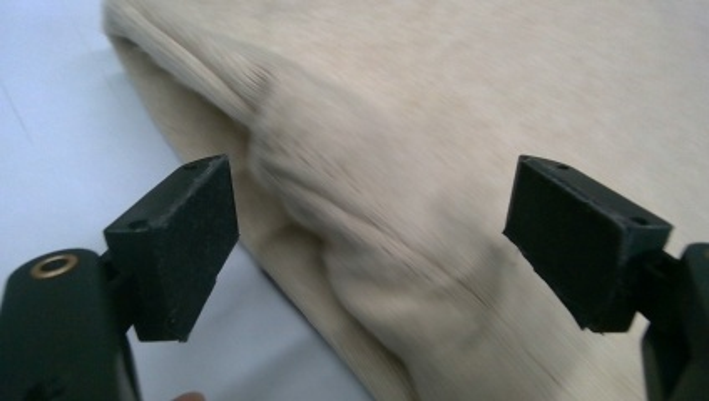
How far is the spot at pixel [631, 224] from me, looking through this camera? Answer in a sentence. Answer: The spot at pixel [631, 224] has a depth from the camera of 6.6 cm.
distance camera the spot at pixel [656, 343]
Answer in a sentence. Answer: The spot at pixel [656, 343] lies at roughly 6.3 cm from the camera.
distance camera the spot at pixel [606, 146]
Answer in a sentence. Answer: In this image, the depth of the spot at pixel [606, 146] is roughly 17.1 cm.
